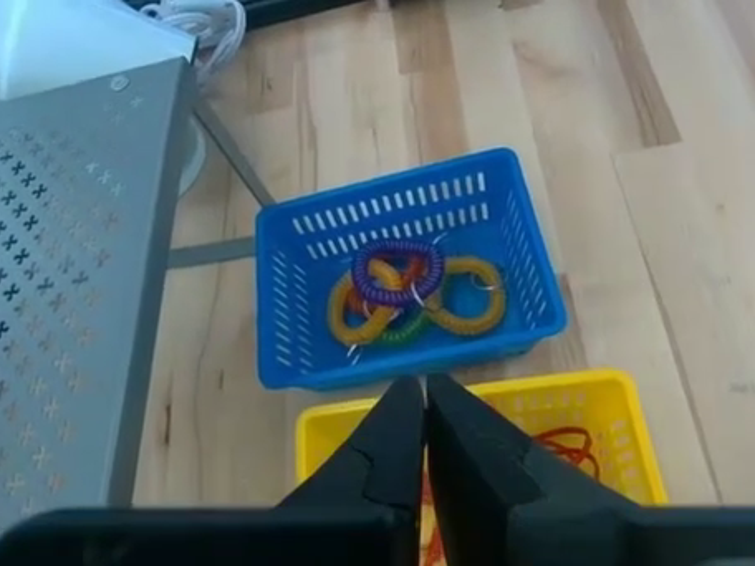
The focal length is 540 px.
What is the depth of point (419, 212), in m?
0.33
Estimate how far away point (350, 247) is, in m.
0.35
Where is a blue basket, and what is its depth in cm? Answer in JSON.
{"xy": [507, 191], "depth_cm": 30.5}
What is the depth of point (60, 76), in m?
0.31
